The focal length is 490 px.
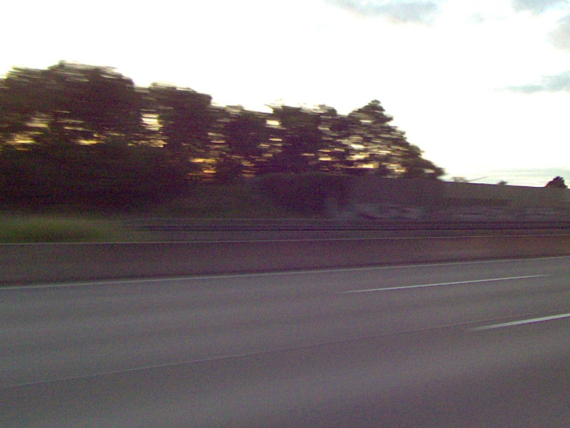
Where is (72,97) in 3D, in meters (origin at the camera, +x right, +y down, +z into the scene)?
(-15.45, -8.18, 37.61)

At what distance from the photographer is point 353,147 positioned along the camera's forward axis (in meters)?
51.2

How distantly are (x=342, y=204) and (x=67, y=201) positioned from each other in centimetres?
2102

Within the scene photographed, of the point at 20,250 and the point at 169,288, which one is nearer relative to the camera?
the point at 169,288

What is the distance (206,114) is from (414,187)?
794 inches

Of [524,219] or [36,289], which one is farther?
[524,219]

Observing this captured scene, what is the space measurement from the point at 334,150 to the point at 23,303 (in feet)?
145

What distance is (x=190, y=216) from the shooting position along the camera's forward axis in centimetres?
3783

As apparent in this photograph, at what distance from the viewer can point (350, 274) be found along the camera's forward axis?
12.8 m

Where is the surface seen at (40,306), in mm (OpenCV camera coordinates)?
(-3920, 1427, 8326)

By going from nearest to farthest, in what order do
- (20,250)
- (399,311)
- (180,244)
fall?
(399,311), (20,250), (180,244)

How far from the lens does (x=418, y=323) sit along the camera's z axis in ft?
22.7

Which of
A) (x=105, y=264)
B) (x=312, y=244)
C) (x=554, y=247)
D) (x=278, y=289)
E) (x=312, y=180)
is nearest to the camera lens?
(x=278, y=289)

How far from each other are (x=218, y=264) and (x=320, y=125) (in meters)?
42.2

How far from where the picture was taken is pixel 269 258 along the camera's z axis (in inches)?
547

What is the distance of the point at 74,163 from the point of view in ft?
121

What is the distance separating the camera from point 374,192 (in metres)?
43.2

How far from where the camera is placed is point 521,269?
13.9 metres

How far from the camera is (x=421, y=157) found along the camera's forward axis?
5885 centimetres

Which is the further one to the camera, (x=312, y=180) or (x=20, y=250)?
(x=312, y=180)

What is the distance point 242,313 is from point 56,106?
35406mm

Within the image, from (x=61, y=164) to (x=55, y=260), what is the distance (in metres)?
27.0

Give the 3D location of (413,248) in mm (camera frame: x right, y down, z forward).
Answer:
(4334, 1103, 16404)
